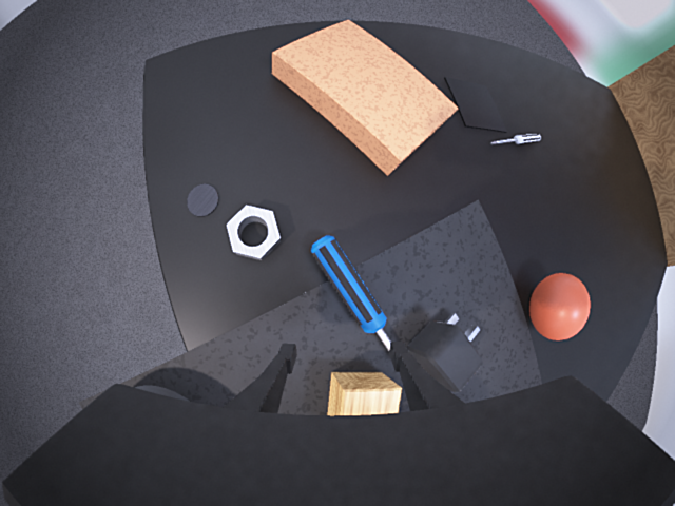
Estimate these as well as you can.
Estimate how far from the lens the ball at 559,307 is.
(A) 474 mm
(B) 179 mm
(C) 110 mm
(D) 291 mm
B
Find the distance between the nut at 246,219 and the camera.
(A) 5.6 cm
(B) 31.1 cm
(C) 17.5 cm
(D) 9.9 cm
C
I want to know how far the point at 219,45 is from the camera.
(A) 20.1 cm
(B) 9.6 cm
A
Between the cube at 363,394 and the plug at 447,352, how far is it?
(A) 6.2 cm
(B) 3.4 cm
A
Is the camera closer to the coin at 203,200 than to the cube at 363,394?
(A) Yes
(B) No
B
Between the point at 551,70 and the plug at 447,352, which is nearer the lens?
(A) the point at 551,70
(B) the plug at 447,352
B
